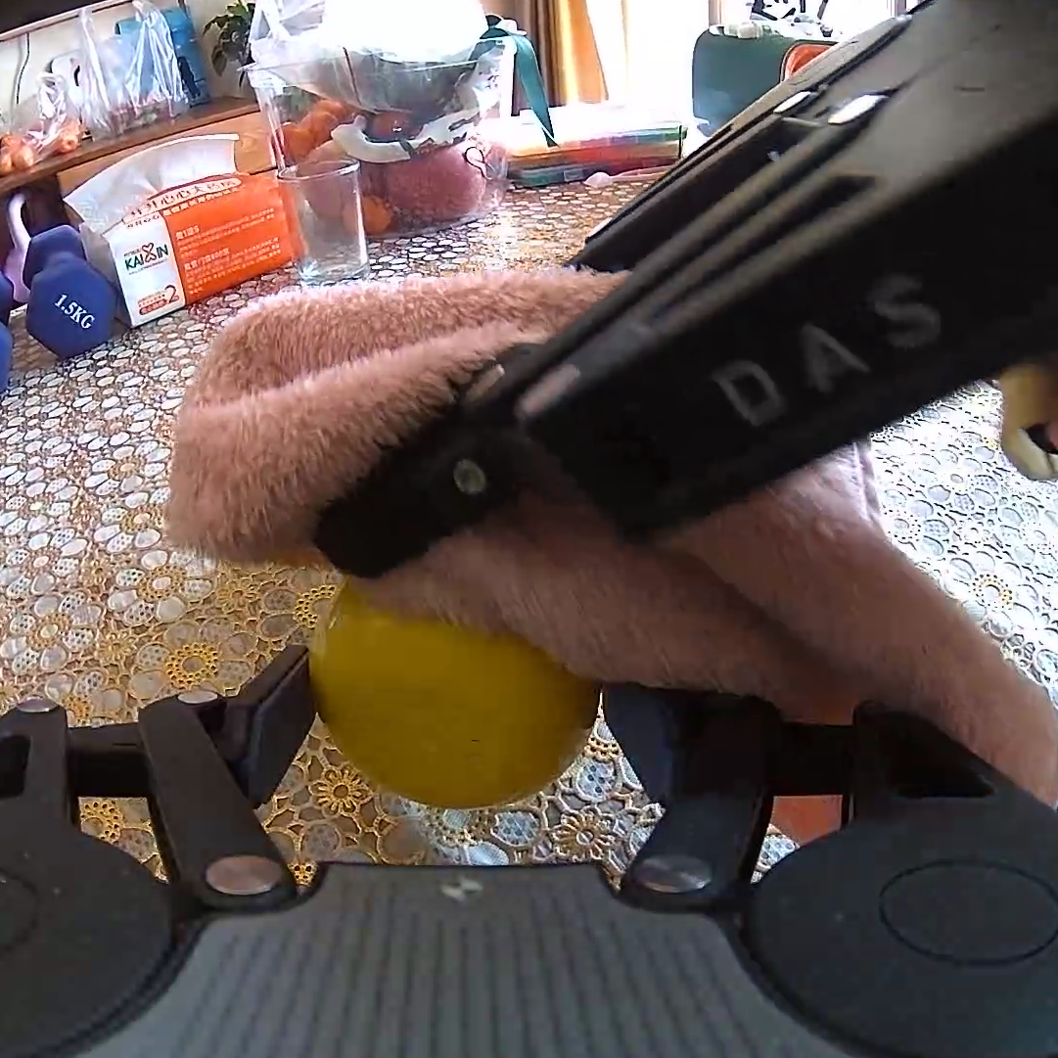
How far does the camera sit from the fluffy pink cloth near (391, 381) in mm? Number only.
Answer:
102
Find the true width of the yellow-capped plastic container near (449, 713). [mm] Number only.
Answer:
50
I'd like the distance from the camera to the yellow-capped plastic container near (449, 713). [mm] Number only.
Answer:
116
